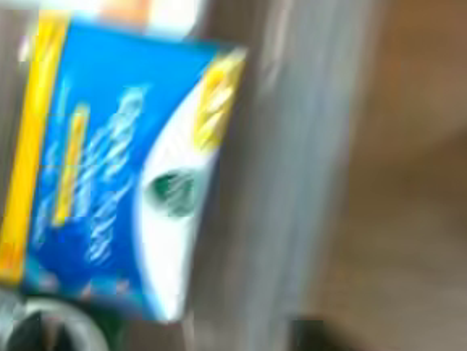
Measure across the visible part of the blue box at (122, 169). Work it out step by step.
Physical size ≈ 7.9 cm
Endpoints: (16, 148), (208, 187)
Apparent size = √((208 - 16)² + (187 - 148)²) = 196 px
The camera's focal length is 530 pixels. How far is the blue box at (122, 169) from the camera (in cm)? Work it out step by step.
Distance from the camera = focal length · physical size / apparent size = 530 · 7.9 / 196 = 21.4 cm
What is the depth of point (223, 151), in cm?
23.8
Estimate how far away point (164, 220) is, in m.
0.207
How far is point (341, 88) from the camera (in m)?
0.233
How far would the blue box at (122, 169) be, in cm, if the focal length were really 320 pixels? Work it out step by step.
Distance from the camera = focal length · physical size / apparent size = 320 · 7.9 / 196 = 12.9 cm
